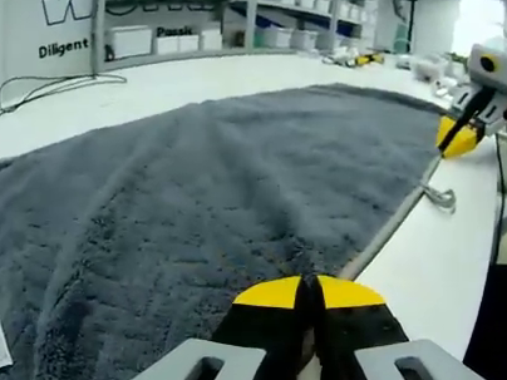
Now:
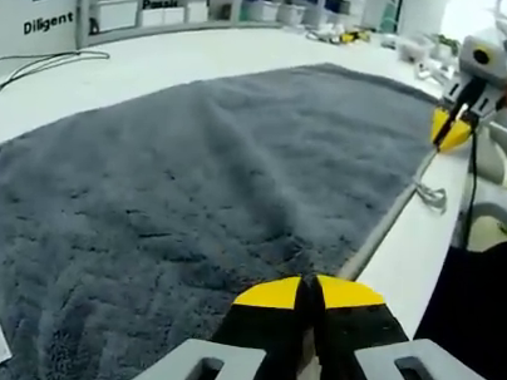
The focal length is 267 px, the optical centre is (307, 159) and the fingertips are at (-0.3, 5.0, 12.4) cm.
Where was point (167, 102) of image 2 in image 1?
[178, 118]
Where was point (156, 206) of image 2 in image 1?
[161, 211]
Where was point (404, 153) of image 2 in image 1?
[411, 158]
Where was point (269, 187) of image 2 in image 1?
[274, 192]
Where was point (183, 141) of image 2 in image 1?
[192, 152]
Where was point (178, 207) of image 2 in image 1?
[184, 211]
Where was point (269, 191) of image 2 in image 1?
[274, 195]
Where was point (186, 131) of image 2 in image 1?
[195, 143]
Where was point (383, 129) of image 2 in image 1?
[391, 138]
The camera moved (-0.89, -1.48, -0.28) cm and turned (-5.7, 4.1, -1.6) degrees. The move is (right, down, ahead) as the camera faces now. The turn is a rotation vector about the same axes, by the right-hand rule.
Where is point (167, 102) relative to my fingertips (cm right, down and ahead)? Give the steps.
Match in image 1: (178, 118)
Lens distortion: too large to triangulate
Estimated depth ≈ 28.8 cm
Right of the camera ≈ -17.1 cm
Down from the camera ≈ -7.0 cm
From the fingertips = (right, down, depth) − fingertips = (-17.1, -7.0, 28.8) − (-0.3, 5.0, 12.4) = (-16.8, -12.0, 16.4) cm
If I closed now, would that point be between the fingertips? no
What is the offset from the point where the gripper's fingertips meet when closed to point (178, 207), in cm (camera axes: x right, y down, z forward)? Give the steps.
Match in image 1: (184, 211)
Lens distortion: large, but it mostly cancels out here
Corrected for the turn = (184, 211) rotated by (5.7, -4.1, 1.6) degrees = (161, 181)
Shift in y = 181 − 207 = -26 px
Pixels from centre = 181 − 159 = 22 px
Depth = (focal length × move down − pixels from centre × move ahead) ÷ shift = (267 × (-1.48) − 22 × (-0.28)) ÷ (-26) = (-395.16 − (-6.16)) ÷ (-26) = -389 ÷ (-26) = 15.0 cm
Right of the camera ≈ -8.0 cm
Down from the camera ≈ 3.0 cm
From the fingertips = (right, down, depth) − fingertips = (-8.0, 3.0, 15.0) − (-0.3, 5.0, 12.4) = (-7.7, -2.0, 2.6) cm
If I closed now, would that point be between the fingertips? no
